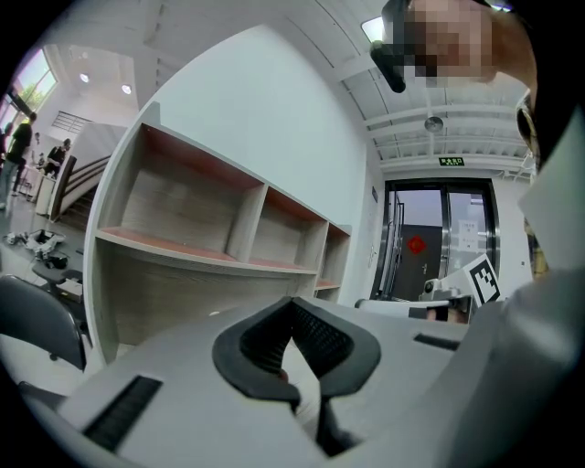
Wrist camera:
(1) What's the range from the camera to point (241, 125)? Roughly is fine.
Solution: 394 mm
(2) What's the straight distance from point (372, 151) over to point (227, 188)? Roughly is fine.
Solution: 1951 mm
(3) distance from camera to point (372, 151)? Roughly is fine.
Solution: 1529 mm
(4) Please tell me the depth of point (244, 154) as seen from the camera. Roughly is fine.
Solution: 417 mm
(5) Depth of point (316, 276) from the viewer? Roughly is fine.
Solution: 529 mm
(6) Quick check: how far is point (244, 154) from point (240, 251)? Roughly is fine.
Solution: 325 mm
(7) How far back from the lens is point (171, 281)? Roughly is fine.
Solution: 298 mm
